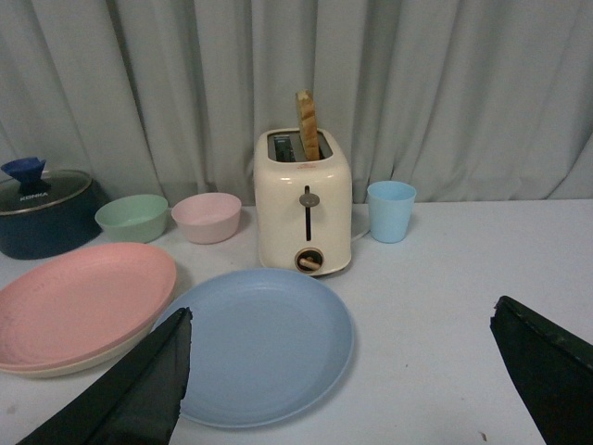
Tell me the actual length of the cream appliance at (303, 197). Give it in millimeters.
182 mm
How wide is the cream appliance at (303, 197), so I know how far to open the claw? Give it in millimeters.
124 mm
What distance separates the cream appliance at (303, 197) from the camera? Give it in millimeters.
440 mm
